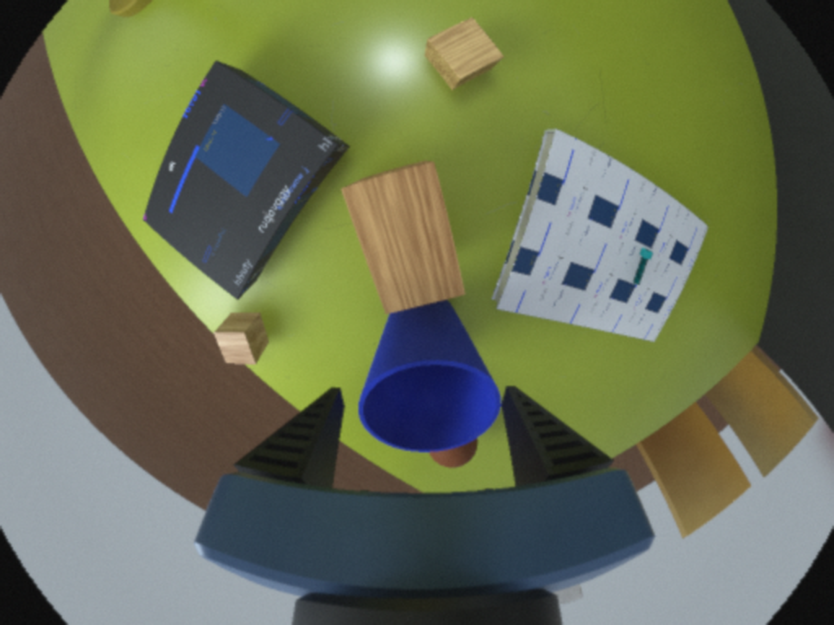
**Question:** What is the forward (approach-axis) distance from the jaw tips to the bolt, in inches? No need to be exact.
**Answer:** 4

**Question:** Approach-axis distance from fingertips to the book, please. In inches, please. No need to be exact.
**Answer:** 4

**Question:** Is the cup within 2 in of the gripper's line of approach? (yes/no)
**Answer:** No.

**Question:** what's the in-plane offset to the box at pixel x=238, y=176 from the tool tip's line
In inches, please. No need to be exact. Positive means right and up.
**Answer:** (-5, +4)

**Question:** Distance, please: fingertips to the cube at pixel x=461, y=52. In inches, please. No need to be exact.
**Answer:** 8

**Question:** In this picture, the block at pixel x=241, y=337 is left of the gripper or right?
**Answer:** left

